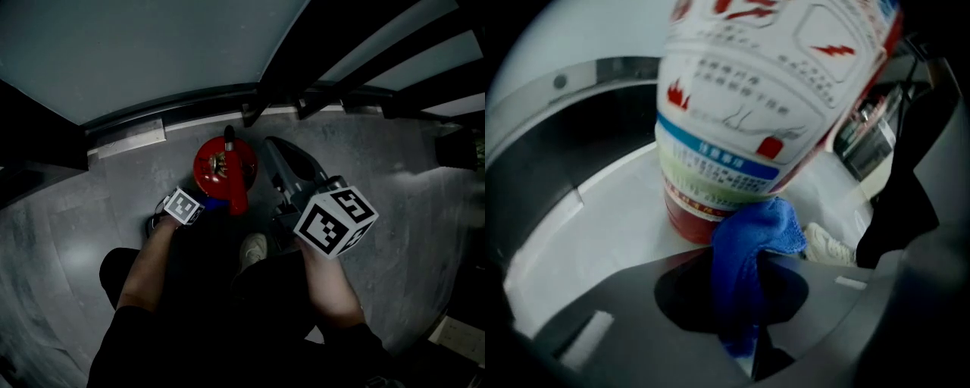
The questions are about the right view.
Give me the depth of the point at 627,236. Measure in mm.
Roughly 160 millimetres from the viewpoint.
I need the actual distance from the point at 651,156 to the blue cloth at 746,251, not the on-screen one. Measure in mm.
Just about 342 millimetres.
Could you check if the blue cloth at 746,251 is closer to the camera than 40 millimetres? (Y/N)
N
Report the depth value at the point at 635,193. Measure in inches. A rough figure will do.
I'd estimate 8 inches.
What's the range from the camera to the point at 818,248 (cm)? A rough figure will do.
Roughly 21 centimetres from the viewpoint.
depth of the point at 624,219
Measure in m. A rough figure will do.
It's roughly 0.17 metres from the lens.
